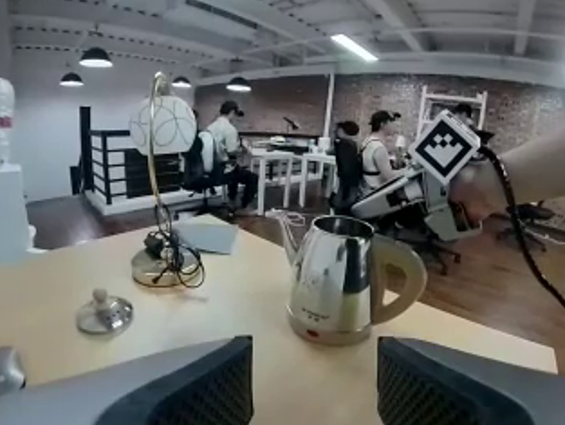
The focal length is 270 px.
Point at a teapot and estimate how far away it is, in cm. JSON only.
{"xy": [340, 263], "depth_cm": 38.0}
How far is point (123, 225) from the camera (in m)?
2.574
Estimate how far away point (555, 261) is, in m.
2.694
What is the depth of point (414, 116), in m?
4.594
